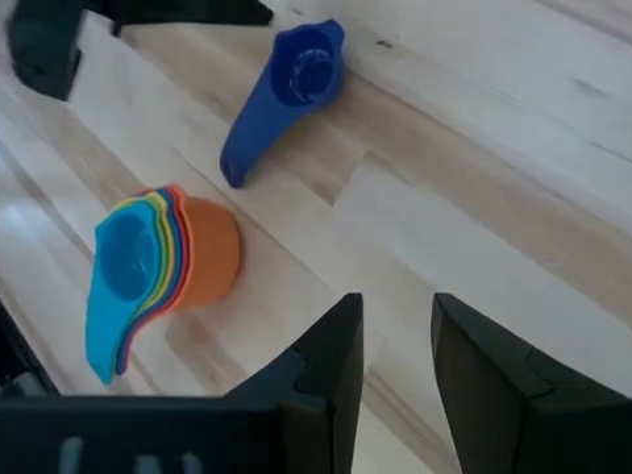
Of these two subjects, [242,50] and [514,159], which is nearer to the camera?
[514,159]

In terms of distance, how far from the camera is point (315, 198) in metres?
0.288

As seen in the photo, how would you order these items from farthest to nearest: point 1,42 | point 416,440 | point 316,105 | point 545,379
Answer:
point 1,42 > point 316,105 > point 416,440 > point 545,379

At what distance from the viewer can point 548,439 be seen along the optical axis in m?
0.049

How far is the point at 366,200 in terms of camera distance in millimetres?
267

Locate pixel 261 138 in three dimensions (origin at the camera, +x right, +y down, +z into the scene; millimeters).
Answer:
(-35, -65, 288)

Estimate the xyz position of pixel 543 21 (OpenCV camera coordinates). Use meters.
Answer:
(0.119, -0.113, 0.214)

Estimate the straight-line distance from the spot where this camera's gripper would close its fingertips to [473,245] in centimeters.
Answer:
14.0

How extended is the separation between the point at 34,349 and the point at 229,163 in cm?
33.0

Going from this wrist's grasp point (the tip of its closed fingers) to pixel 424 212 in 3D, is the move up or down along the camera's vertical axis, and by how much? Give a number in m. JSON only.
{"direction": "up", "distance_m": 0.034}

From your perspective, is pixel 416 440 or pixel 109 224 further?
pixel 109 224

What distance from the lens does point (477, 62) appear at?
0.232 m

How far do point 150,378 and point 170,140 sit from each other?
0.200m

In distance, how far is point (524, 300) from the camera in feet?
0.703

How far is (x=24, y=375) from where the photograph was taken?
0.472 meters

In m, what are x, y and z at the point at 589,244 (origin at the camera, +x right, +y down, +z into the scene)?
(0.135, 0.004, 0.198)

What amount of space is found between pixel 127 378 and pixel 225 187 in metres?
0.197

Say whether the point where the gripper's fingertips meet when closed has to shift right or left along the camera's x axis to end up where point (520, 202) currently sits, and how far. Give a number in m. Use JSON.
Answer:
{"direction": "right", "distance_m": 0.087}

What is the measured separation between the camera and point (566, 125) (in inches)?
8.11

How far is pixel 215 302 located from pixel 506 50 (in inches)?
10.22

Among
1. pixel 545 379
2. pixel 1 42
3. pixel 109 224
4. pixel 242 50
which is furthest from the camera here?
pixel 1 42

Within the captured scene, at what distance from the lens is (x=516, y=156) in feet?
0.718

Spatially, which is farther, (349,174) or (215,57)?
(215,57)

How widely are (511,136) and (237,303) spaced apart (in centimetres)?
21.7

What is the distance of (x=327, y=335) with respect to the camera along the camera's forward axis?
80 millimetres

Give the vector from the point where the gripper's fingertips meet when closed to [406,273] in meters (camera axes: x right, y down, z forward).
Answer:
(0.032, 0.002, 0.144)

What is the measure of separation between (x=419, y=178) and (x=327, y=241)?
7.3 cm
